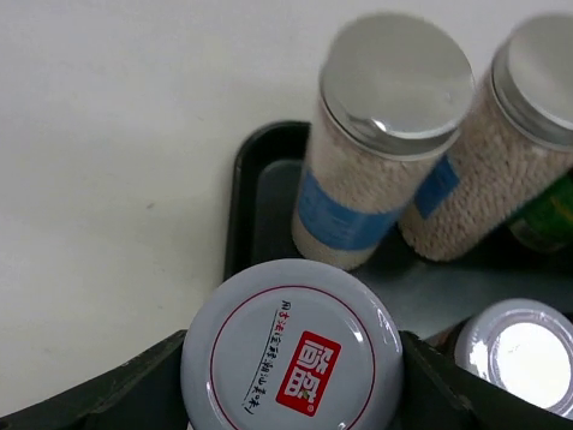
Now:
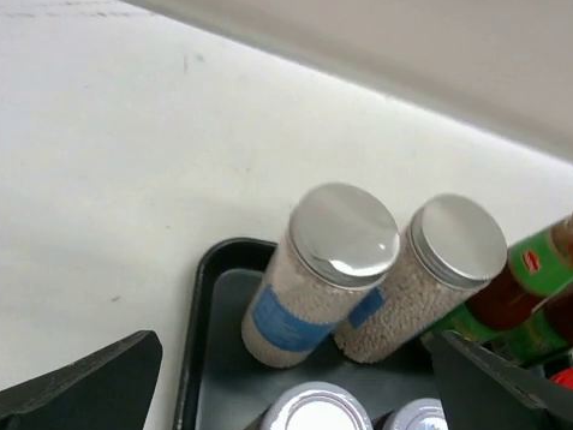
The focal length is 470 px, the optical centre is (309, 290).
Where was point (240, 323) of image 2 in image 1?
[290, 224]
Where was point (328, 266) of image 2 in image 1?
[372, 128]
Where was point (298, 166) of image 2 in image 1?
hidden
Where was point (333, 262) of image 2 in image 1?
[378, 122]
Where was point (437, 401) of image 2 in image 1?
[531, 303]
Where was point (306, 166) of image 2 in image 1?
hidden
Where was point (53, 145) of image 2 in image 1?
[66, 37]
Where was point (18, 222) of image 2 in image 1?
[39, 130]
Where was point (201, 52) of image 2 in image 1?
out of view
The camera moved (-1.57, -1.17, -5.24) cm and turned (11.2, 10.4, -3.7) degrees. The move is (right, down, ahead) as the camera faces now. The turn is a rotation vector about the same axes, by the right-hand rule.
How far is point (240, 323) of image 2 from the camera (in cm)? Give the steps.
Match in image 1: (290, 224)
Lens distortion: small
With the camera's turn undone = (290, 224) rotated by (-11.2, -10.4, 3.7) degrees = (205, 312)
Shift in x = 205 - 240 = -35 px
Pixels from centre = 205 - 309 = -104 px
Depth = (focal length × move right - pixels from centre × move ahead) / shift = (470 × (-1.57) - (-104) × (-5.24)) / (-35) = (-737.9 - 544.96) / (-35) = -1282.86 / (-35) = 36.7 cm
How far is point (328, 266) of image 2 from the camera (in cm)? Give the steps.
Match in image 1: (372, 128)
Lens distortion: small
With the camera's turn undone = (372, 128) rotated by (-11.2, -10.4, 3.7) degrees = (292, 228)
Shift in y = 228 - 266 = -38 px
Pixels from centre = 228 - 290 = -62 px
Depth = (focal length × move down - pixels from centre × move ahead) / shift = (470 × (-1.17) - (-62) × (-5.24)) / (-38) = (-549.9 - 324.88) / (-38) = -874.78 / (-38) = 23.0 cm
